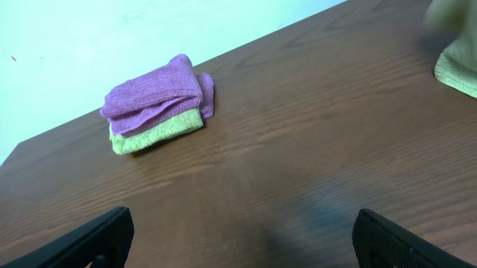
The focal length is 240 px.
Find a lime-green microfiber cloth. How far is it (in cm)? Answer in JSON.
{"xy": [186, 122], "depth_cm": 37.7}
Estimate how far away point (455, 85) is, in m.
0.289
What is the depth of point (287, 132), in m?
0.327
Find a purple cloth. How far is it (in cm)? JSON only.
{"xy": [153, 97], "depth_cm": 35.5}
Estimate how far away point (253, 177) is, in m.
0.293
